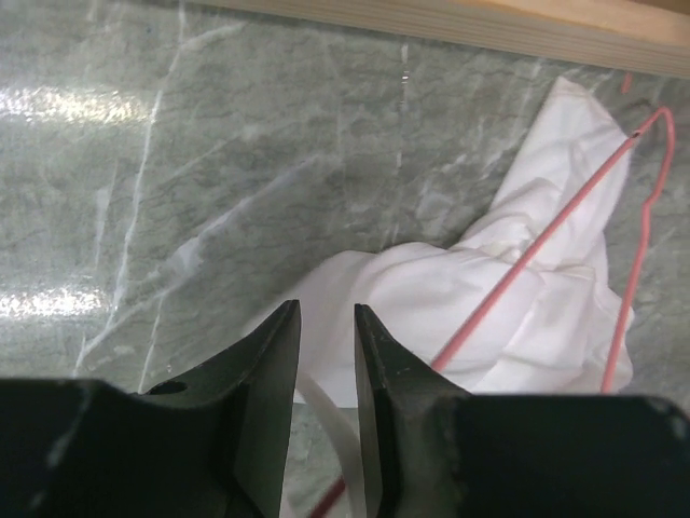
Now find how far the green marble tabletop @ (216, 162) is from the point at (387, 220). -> 0.098m
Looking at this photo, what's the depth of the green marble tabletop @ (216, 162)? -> 0.200m
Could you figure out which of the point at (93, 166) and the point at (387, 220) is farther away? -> the point at (387, 220)
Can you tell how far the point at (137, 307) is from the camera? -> 0.202m
